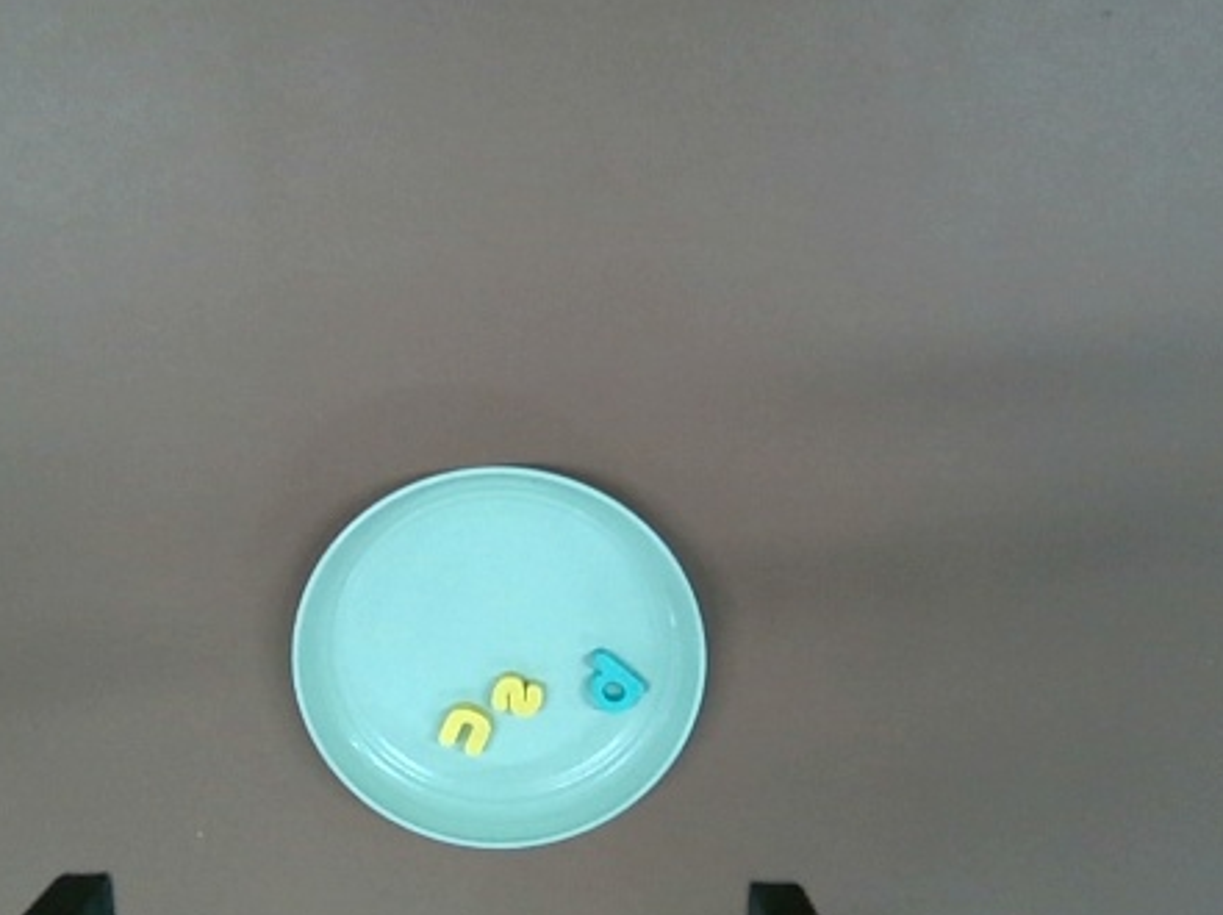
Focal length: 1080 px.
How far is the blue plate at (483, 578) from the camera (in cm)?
51.8
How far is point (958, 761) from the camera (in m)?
0.552
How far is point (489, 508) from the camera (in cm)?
51.1
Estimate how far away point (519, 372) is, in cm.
49.9
